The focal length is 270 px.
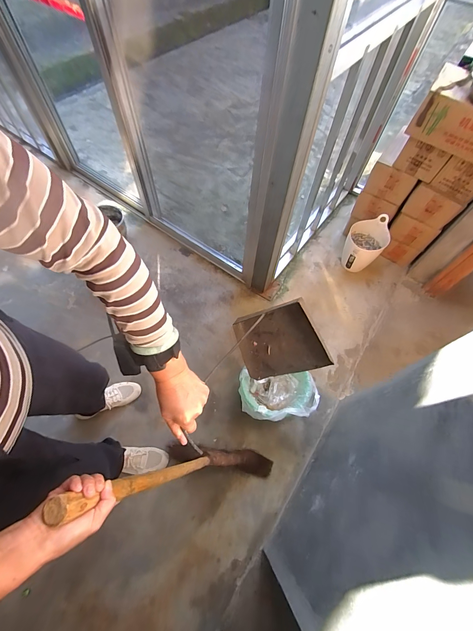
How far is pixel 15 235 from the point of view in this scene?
228 millimetres

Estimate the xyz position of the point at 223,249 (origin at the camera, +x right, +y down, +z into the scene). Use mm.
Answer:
(-82, -420, 1736)

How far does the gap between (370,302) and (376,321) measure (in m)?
0.11

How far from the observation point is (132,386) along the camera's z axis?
3.923ft

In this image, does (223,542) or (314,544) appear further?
(223,542)

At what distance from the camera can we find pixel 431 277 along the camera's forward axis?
1453 mm

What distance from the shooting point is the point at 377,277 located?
1.60m

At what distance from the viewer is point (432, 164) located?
1.16 metres

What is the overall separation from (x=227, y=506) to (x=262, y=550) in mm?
181

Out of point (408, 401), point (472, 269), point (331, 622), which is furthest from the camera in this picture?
point (472, 269)

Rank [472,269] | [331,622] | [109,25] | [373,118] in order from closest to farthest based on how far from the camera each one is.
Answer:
[331,622]
[109,25]
[472,269]
[373,118]

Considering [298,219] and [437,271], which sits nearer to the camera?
[437,271]

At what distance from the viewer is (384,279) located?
1.61 m

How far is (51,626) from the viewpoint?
85.2 cm

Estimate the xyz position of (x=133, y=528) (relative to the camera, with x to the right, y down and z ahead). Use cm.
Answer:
(-37.5, 77.4, 99.5)

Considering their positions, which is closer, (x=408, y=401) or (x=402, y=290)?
(x=408, y=401)

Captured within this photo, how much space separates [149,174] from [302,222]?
2.988 ft

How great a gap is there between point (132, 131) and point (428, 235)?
152.0 cm

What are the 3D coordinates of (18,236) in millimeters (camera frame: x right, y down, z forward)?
(-183, -67, 230)

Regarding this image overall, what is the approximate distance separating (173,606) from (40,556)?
2.865 ft

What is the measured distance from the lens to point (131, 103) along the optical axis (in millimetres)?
1183

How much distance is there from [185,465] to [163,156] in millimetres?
2273

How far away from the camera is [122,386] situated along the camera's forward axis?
118.0cm
